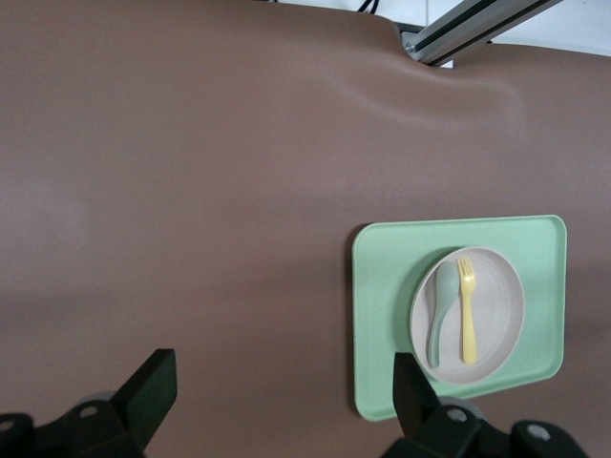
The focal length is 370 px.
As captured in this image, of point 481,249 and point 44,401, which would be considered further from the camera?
point 481,249

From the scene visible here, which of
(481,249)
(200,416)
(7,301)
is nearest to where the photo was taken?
(7,301)

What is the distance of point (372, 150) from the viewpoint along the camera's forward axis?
1.578 feet

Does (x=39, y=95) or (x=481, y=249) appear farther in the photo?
(x=481, y=249)

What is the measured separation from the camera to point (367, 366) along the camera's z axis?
1.612 ft

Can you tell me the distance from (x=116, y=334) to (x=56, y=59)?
0.937 ft

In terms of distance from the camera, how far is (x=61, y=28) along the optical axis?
1.190 ft

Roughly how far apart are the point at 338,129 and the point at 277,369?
0.308m

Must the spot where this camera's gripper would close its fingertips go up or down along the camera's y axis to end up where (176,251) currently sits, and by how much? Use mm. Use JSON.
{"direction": "up", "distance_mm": 42}

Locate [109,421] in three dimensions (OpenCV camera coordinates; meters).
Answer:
(-0.056, 0.053, 0.103)

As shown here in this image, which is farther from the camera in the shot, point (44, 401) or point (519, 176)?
point (519, 176)

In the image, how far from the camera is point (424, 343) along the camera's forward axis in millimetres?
514

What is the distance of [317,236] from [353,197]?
0.070m

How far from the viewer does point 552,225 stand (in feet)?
1.932

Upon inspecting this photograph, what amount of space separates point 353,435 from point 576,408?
1.390 feet

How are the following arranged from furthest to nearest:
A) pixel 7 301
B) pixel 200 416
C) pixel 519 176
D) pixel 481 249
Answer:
pixel 519 176 > pixel 481 249 > pixel 200 416 > pixel 7 301

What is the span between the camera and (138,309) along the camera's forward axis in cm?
39.9

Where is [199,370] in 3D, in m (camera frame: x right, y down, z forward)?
(-0.126, 0.158, 0.424)

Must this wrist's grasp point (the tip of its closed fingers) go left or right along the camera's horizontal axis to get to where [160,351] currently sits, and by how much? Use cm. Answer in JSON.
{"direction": "left", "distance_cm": 4.8}

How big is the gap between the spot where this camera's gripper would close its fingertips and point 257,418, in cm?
33.3

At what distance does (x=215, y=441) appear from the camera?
0.434m

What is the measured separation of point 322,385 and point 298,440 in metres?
0.074

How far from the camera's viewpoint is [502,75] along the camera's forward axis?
54.4 centimetres

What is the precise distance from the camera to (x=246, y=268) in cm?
43.6

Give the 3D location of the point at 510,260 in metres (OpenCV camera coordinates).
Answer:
(0.307, 0.042, 0.560)

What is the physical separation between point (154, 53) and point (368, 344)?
429 millimetres

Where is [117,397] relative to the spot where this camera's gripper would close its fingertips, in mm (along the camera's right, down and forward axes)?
(-50, -10, -48)
